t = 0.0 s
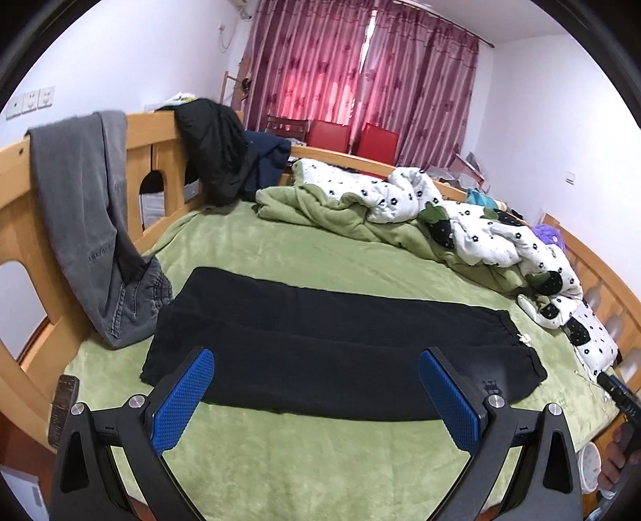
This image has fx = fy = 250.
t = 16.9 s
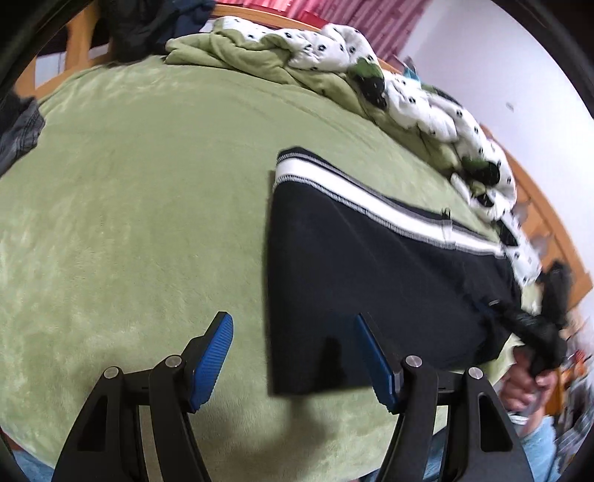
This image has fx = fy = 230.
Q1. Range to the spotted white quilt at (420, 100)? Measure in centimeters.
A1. 54.3 cm.

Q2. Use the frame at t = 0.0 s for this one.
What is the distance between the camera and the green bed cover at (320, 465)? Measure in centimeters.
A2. Somewhere near 27.7 cm.

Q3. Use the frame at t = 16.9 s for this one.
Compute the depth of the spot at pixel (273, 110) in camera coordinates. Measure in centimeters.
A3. Around 40.5 cm.

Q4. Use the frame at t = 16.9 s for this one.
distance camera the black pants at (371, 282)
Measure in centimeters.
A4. Roughly 19.8 cm from the viewpoint.

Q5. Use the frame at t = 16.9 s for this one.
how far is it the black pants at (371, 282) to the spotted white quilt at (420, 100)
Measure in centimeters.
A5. Roughly 74.3 cm.

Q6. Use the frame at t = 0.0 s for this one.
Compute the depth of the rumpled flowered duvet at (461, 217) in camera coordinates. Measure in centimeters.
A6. Approximately 85.5 cm.

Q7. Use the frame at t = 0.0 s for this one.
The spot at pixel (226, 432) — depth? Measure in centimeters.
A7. Its depth is about 28.9 cm.

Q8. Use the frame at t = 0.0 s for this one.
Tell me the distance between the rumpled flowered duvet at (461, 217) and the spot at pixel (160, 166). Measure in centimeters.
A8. About 108.0 cm apart.

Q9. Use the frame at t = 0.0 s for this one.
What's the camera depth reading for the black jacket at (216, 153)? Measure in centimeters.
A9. 70.2 cm from the camera.

